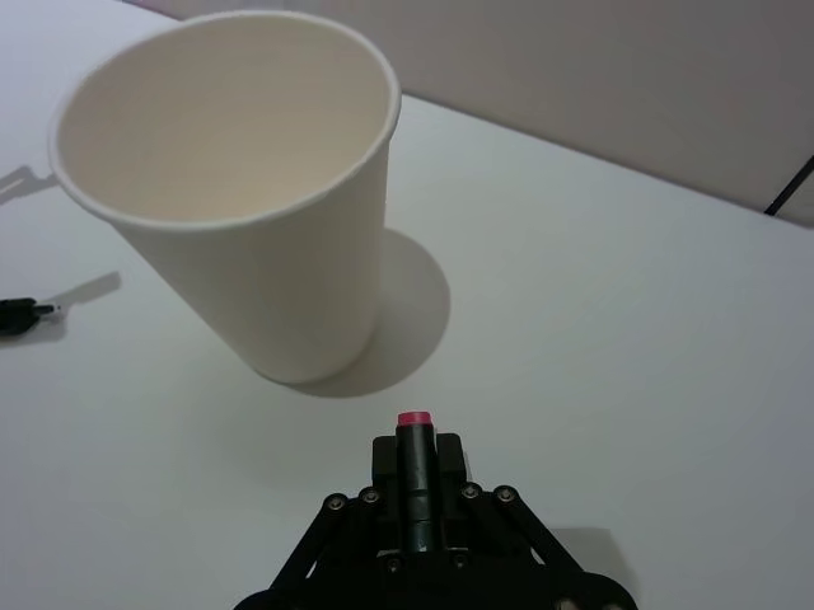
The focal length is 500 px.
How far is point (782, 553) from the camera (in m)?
0.177
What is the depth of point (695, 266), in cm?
23.5
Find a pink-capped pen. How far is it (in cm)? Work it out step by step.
Location: (412, 483)
Edges: (400, 483), (438, 481)
Apparent span = √((438 − 400)² + (483 − 481)²) = 38 px
Actual span ≈ 1.1 cm
Distance from the camera = focal length × actual span ÷ apparent span = 500 × 1.1 ÷ 38 = 14.5 cm
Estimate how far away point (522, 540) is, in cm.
12.4
